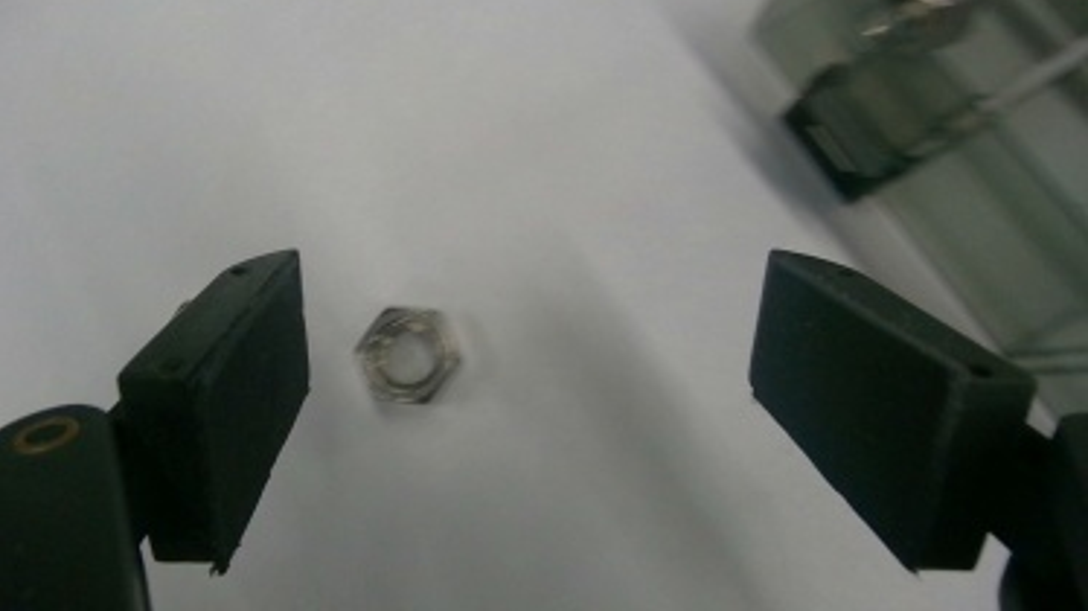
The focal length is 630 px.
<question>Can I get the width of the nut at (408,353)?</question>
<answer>Roughly 0.9 in</answer>
